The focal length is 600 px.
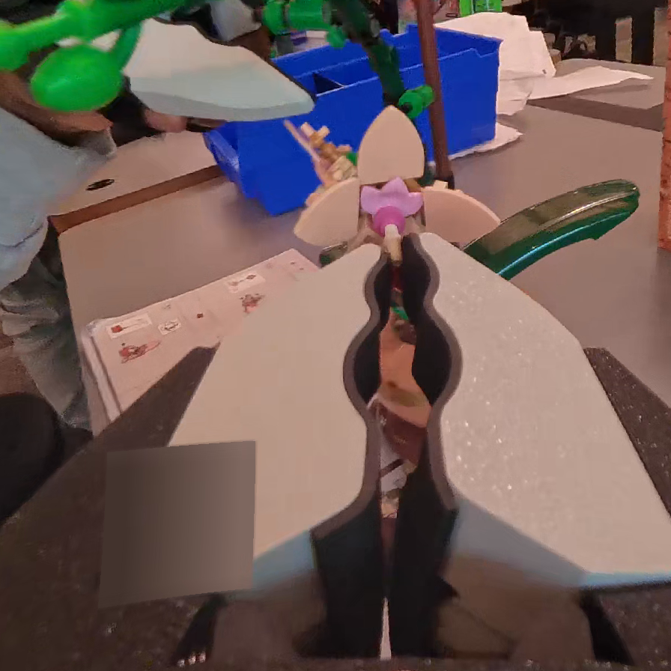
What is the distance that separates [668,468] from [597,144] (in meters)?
0.586

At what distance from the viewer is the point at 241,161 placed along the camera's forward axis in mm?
549

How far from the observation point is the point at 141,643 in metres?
0.062

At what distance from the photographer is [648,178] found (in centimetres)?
48.1

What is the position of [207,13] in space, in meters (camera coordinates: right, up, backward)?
(-0.047, 0.124, -0.231)

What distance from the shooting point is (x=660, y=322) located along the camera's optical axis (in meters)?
0.331

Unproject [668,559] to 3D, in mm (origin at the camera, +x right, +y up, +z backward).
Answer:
(36, -24, -63)

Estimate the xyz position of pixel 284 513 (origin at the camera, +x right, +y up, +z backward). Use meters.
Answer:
(-0.005, -0.020, -0.072)

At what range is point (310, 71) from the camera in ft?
2.378

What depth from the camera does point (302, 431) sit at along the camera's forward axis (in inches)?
3.22

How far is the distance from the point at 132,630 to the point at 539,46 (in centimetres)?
95.2

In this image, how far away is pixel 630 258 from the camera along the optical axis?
39.2cm

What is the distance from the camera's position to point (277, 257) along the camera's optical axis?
0.519 meters

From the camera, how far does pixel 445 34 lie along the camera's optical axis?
0.659 metres
